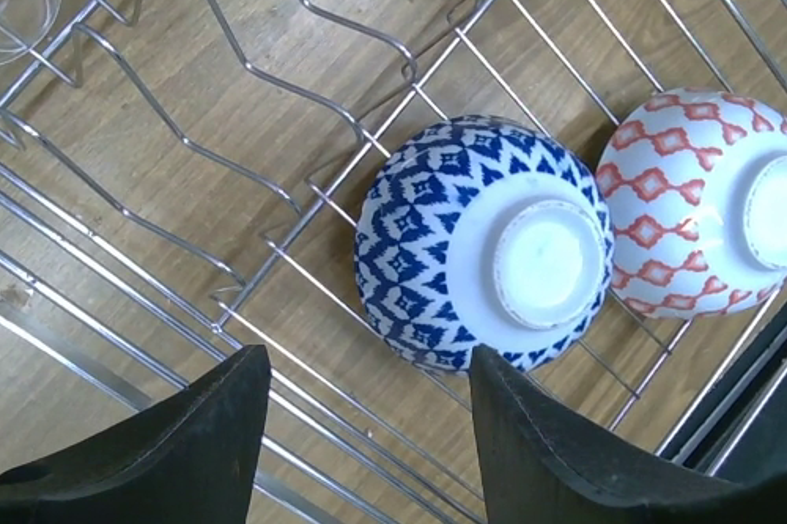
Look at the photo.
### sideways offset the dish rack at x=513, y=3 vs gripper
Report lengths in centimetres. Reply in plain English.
To be in line with the dish rack at x=513, y=3, the fingertips should slide 6.4 centimetres right.

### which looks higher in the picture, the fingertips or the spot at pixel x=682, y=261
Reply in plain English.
The spot at pixel x=682, y=261 is higher in the picture.

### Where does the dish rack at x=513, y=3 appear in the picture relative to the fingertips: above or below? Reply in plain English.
In the picture, the dish rack at x=513, y=3 is above the fingertips.

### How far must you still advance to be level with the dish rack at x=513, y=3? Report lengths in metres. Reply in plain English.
The axial distance from the jaws to the dish rack at x=513, y=3 is 0.211 metres.

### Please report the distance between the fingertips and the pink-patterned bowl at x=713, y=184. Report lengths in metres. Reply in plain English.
The straight-line distance between the gripper tips and the pink-patterned bowl at x=713, y=184 is 0.186 metres.

